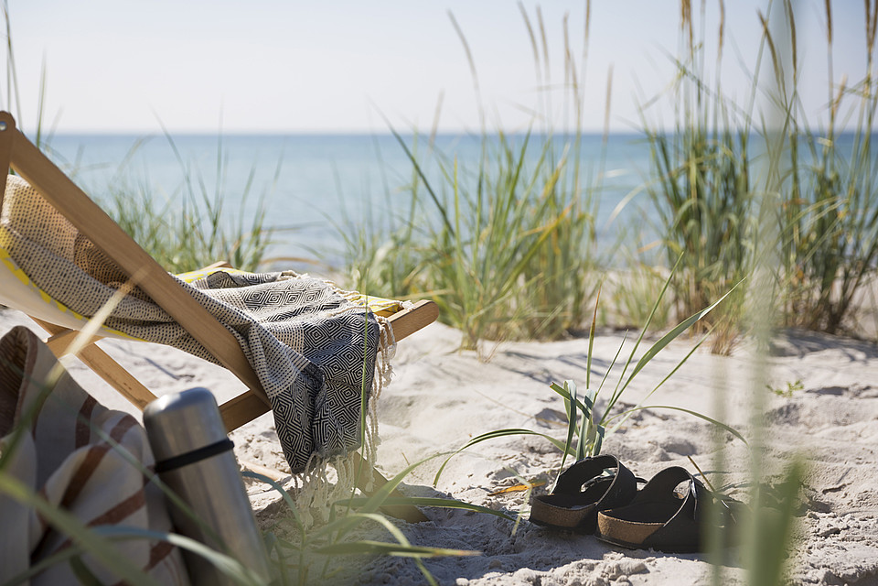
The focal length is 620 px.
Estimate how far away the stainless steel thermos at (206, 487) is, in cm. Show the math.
Opposite edges: (171, 394), (231, 585)
Actual size parallel to the image plane ≈ 28.7 cm
Size in pixels = √((231 - 171)² + (585 - 394)²) = 200 px
Depth = focal length · actual size / size in pixels = 620 · 28.7 / 200 = 89.0 cm
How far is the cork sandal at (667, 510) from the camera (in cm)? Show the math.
Opposite edges: (597, 513), (735, 530)
Actual size parallel to the image plane ≈ 28.3 cm
Size in pixels = √((735 - 597)² + (530 - 513)²) = 139 px
Depth = focal length · actual size / size in pixels = 620 · 28.3 / 139 = 126.2 cm
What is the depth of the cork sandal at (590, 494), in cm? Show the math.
Opposite edges: (535, 524), (617, 458)
Actual size parallel to the image plane ≈ 23.8 cm
Size in pixels = √((617 - 535)² + (524 - 458)²) = 105 px
Depth = focal length · actual size / size in pixels = 620 · 23.8 / 105 = 140.5 cm
